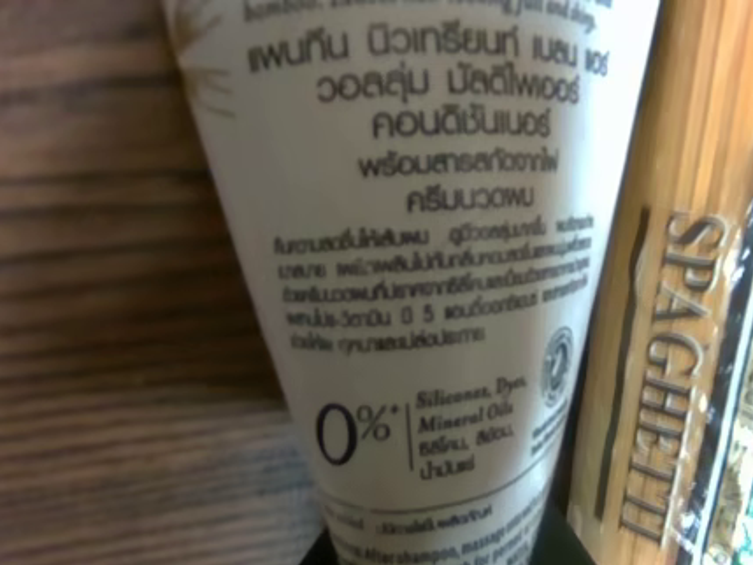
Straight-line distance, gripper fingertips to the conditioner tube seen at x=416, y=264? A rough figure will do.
Looks like 0.06 m.
